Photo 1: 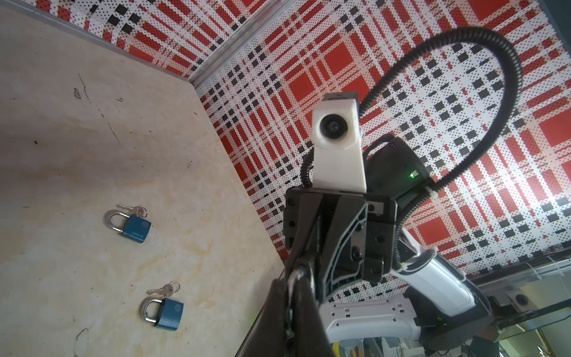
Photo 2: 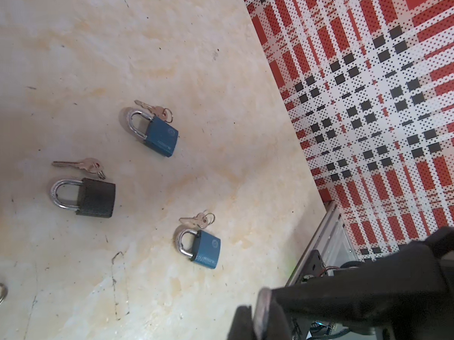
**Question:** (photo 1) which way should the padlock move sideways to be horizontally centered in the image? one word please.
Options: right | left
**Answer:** right

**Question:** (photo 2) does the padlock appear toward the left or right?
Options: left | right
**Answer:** left

